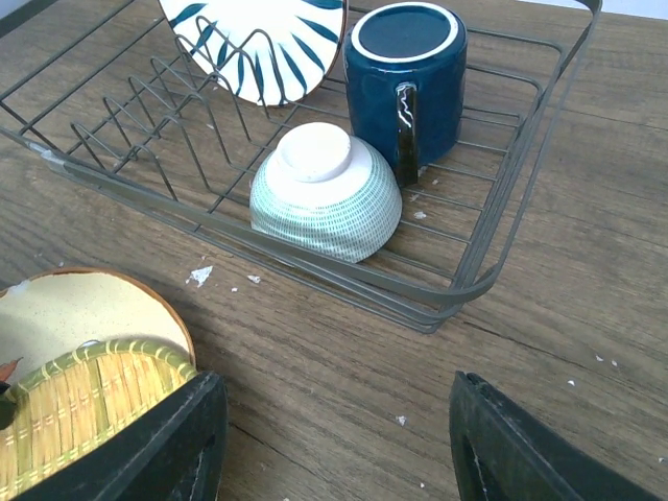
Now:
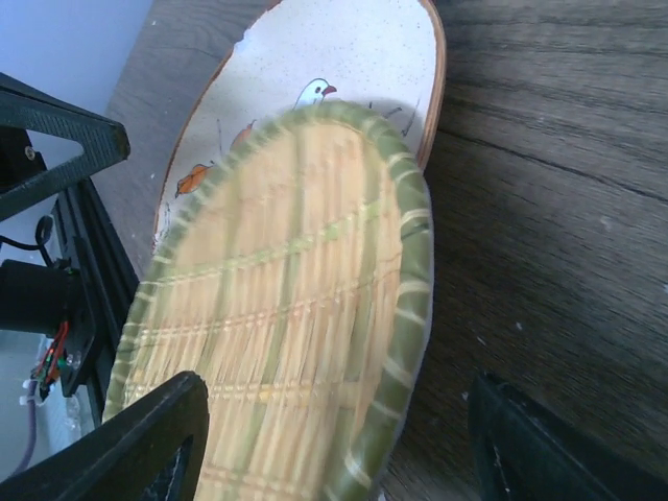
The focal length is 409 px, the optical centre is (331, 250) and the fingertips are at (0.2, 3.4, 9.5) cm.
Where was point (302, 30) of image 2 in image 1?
[84, 298]
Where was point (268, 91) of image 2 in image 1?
[41, 335]
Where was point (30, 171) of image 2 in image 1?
out of view
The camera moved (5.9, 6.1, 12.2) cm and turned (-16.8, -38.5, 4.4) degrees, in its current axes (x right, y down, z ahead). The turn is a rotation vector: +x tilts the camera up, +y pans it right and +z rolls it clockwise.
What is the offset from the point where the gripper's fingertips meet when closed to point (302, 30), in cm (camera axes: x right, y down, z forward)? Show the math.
In image 1: (84, 298)
Lens distortion: small
Corrected for the turn = (84, 298) rotated by (16.8, 38.5, -4.4) degrees = (384, 181)
Disparity in y = 181 − 30 = 151 px
Pixels from centre = 181 − 250 = -69 px
Depth = (focal length × move down − pixels from centre × move ahead) ÷ disparity = (409 × 6.1 − (-69) × 12.2) ÷ 151 = (2494.9 − (-841.8)) ÷ 151 = 3336.7 ÷ 151 = 22.1 cm
Right of the camera = (x − centre x) × depth ÷ focal length = (302 − 331) × 22.1 ÷ 409 = -1.6 cm
Down from the camera = (y − centre y) × depth ÷ focal length = (30 − 250) × 22.1 ÷ 409 = -11.9 cm
Offset = (right, down, depth) − fingertips = (-1.6, -11.9, 22.1) − (0.2, 3.4, 9.5) = (-1.8, -15.3, 12.6) cm
Would the fingertips close on that exact spot? no
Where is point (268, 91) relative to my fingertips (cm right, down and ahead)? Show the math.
In image 1: (41, 335)
Lens distortion: small
Corrected for the turn = (41, 335) rotated by (16.8, 38.5, -4.4) degrees = (358, 213)
Disparity in y = 213 − 91 = 122 px
Pixels from centre = 213 − 250 = -37 px
Depth = (focal length × move down − pixels from centre × move ahead) ÷ disparity = (409 × 6.1 − (-37) × 12.2) ÷ 122 = (2494.9 − (-451.4)) ÷ 122 = 2946.3 ÷ 122 = 24.2 cm
Right of the camera = (x − centre x) × depth ÷ focal length = (268 − 331) × 24.2 ÷ 409 = -3.7 cm
Down from the camera = (y − centre y) × depth ÷ focal length = (91 − 250) × 24.2 ÷ 409 = -9.4 cm
Offset = (right, down, depth) − fingertips = (-3.7, -9.4, 24.2) − (0.2, 3.4, 9.5) = (-3.9, -12.8, 14.7) cm
Would the fingertips close on that exact spot? no
